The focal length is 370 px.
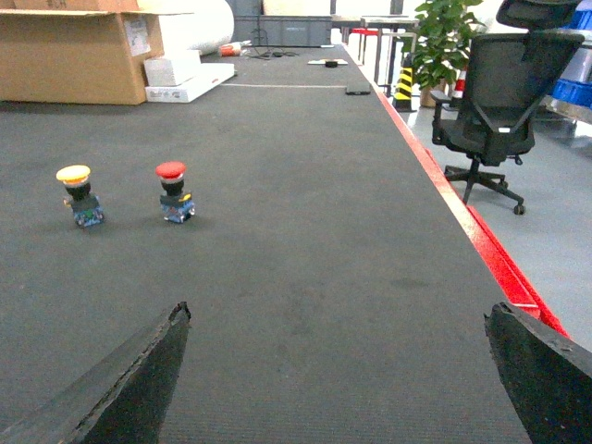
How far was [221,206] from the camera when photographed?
1.881 ft

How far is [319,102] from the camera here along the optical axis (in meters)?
1.189

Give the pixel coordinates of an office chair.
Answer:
[495, 103]

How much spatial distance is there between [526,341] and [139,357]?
86 mm

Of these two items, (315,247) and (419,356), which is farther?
(315,247)

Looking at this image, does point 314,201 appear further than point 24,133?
No

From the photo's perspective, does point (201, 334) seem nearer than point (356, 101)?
Yes

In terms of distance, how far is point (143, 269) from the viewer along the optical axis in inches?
17.12

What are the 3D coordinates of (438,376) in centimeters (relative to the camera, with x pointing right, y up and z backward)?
(11.7, -12.4, -31.4)

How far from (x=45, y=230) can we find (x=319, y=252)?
376mm

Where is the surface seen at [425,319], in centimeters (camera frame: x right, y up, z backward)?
(12.4, -8.9, -36.8)

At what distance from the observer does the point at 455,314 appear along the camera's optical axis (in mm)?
376

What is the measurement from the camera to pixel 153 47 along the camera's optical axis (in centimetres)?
119.0

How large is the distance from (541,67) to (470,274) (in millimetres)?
1891

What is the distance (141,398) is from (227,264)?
0.374 m

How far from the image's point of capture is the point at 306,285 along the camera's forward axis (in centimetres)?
41.1

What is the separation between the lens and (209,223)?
52.6cm

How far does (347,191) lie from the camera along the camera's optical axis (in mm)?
630
